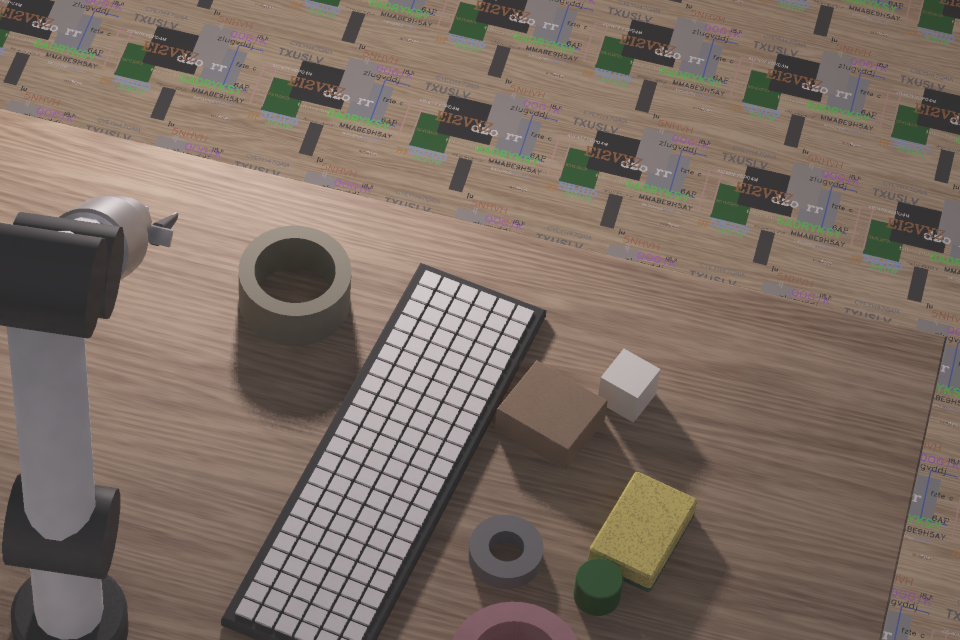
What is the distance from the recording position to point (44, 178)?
3.178 meters

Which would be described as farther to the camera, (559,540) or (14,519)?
(559,540)

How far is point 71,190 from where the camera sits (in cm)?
317.1

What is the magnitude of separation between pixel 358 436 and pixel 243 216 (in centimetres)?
28.7

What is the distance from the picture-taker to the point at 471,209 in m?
4.054

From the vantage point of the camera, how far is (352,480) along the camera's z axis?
9.769 ft

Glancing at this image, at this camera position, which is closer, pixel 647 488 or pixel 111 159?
pixel 647 488

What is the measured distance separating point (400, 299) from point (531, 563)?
0.315 meters

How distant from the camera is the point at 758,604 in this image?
2.942 metres

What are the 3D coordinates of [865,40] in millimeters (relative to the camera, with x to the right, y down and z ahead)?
(498, -361, 4253)

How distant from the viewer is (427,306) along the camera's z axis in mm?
3097

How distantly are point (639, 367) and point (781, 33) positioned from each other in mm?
1306

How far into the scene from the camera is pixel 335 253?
10.120ft

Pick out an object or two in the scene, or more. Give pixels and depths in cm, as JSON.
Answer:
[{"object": "keyboard", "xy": [386, 464], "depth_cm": 299.0}]

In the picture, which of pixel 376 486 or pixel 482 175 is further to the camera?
pixel 482 175

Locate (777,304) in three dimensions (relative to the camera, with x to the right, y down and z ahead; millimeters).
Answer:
(283, -15, 3139)

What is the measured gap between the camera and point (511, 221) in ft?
13.277

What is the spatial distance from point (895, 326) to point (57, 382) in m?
0.937
